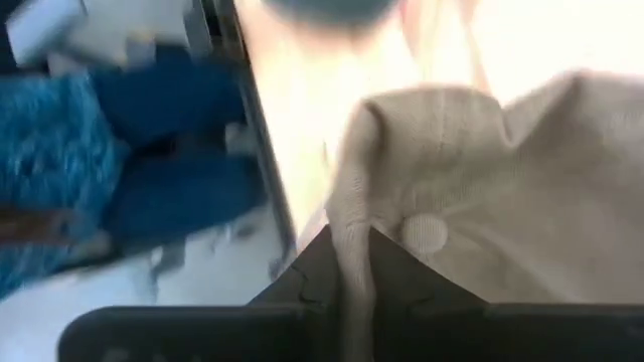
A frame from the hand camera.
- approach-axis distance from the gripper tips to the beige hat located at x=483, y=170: 3.1 in.
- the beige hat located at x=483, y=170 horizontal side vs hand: Right.
